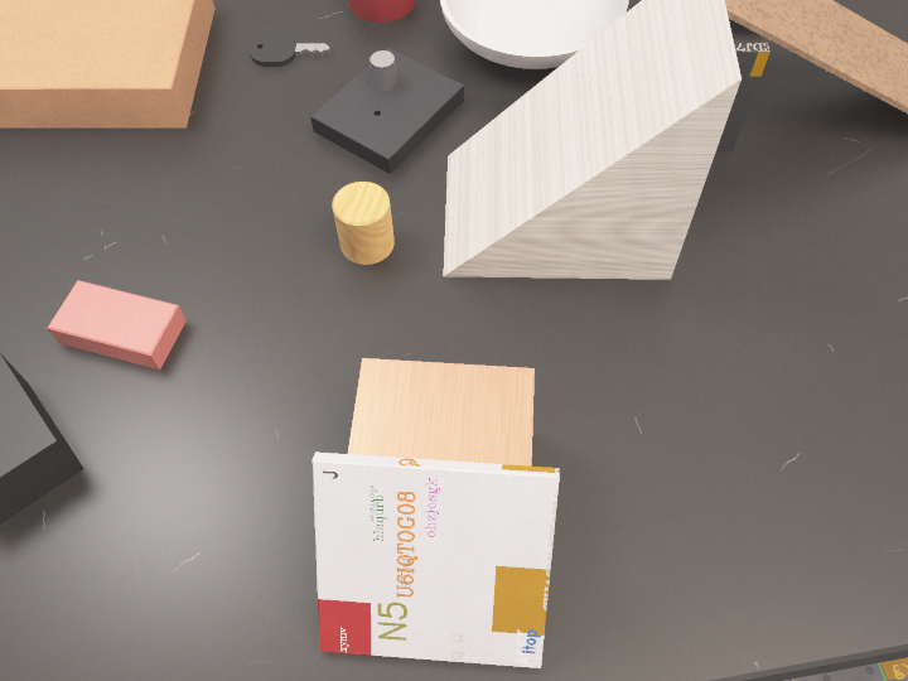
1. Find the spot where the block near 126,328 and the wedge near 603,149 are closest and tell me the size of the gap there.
0.131 metres
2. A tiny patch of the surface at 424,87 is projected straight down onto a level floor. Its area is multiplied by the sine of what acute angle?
90 deg
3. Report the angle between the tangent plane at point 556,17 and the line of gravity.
90 deg
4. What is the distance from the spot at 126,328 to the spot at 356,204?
0.125 metres
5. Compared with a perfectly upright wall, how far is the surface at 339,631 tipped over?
35 deg
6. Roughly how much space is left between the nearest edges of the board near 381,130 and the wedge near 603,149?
0.018 metres
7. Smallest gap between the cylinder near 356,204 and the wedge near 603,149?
0.027 metres
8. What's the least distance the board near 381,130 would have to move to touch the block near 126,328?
0.136 metres
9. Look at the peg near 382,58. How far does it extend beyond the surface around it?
0.017 metres
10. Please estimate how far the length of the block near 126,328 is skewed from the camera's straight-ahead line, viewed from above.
72 deg
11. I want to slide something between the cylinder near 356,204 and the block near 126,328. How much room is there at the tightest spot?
0.086 metres
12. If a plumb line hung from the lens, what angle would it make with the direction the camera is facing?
31 deg
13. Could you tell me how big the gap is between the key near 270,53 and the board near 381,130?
0.036 metres
